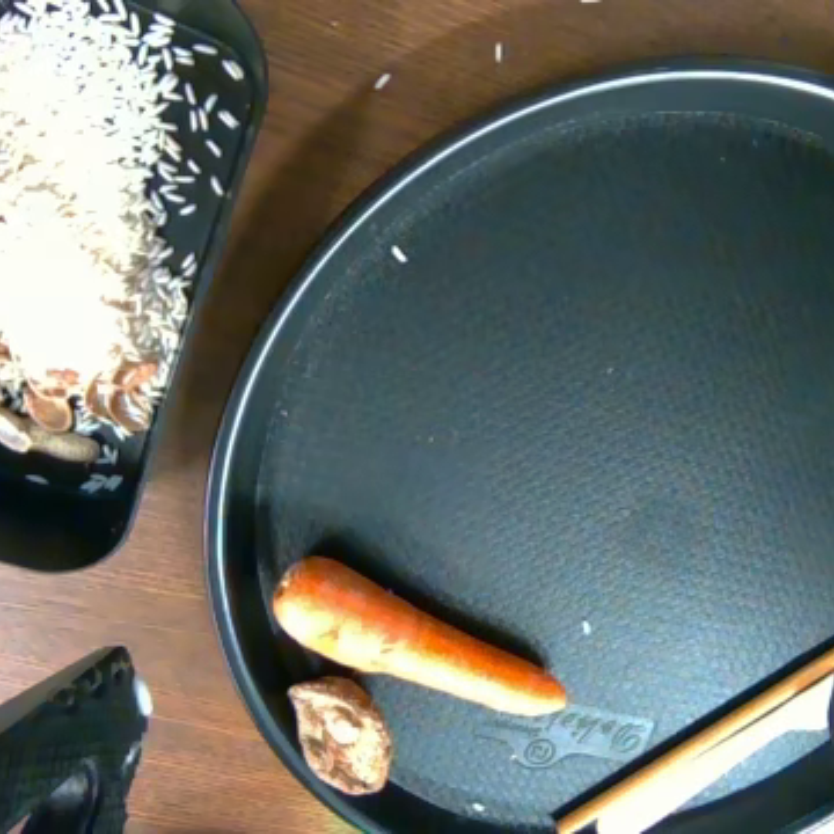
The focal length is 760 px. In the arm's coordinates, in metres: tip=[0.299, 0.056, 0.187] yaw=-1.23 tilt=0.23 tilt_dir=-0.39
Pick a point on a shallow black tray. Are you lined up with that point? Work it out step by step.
Shallow black tray: at (684, 404)
Going straight down, the gripper lands at: (410, 363)
Error right in the image ≈ 0.110 m
Error up in the image ≈ -0.020 m
Image right, in the arm's axes = (cos(yaw), sin(yaw)) = (cos(-1.23), sin(-1.23)) = (0.334, -0.942)
Image up, in the arm's axes = (-sin(yaw), cos(yaw)) = (0.942, 0.334)
Move = error right × image right + error up × image up = 0.110 × (0.334, -0.942) + (-0.020) × (0.942, 0.334) = (0.018, -0.110) m
Target = tip + move = (0.299, 0.056) + (0.018, -0.110) = (0.317, -0.054) m
Length of the move = √(0.018² + (-0.110)²) = 0.111 m
Lined up (within 0.02 m)? 0.111 ≥ 0.02, so no
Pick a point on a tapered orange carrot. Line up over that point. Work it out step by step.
Tapered orange carrot: at (344, 617)
Going straight down, the gripper lands at: (410, 363)
Error right in the image ≈ -0.027 m
Error up in the image ≈ -0.089 m
Image right, in the arm's axes = (cos(yaw), sin(yaw)) = (cos(-1.23), sin(-1.23)) = (0.334, -0.942)
Image up, in the arm's axes = (-sin(yaw), cos(yaw)) = (0.942, 0.334)
Move = error right × image right + error up × image up = -0.027 × (0.334, -0.942) + (-0.089) × (0.942, 0.334) = (-0.093, -0.004) m
Target = tip + move = (0.299, 0.056) + (-0.093, -0.004) = (0.206, 0.052) m
Length of the move = √((-0.093)² + (-0.004)²) = 0.093 m
Already lined up (within 0.02 m)? 0.093 ≥ 0.02, so no
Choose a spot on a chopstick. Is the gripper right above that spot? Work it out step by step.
Chopstick: at (654, 774)
Going straight down, the gripper lands at: (410, 363)
Error right in the image ≈ 0.111 m
Error up in the image ≈ -0.202 m
Image right, in the arm's axes = (cos(yaw), sin(yaw)) = (cos(-1.23), sin(-1.23)) = (0.334, -0.942)
Image up, in the arm's axes = (-sin(yaw), cos(yaw)) = (0.942, 0.334)
Move = error right × image right + error up × image up = 0.111 × (0.334, -0.942) + (-0.202) × (0.942, 0.334) = (-0.153, -0.172) m
Target = tip + move = (0.299, 0.056) + (-0.153, -0.172) = (0.146, -0.116) m
Length of the move = √((-0.153)² + (-0.172)²) = 0.230 m
Lined up (within 0.02 m)? 0.230 ≥ 0.02, so no
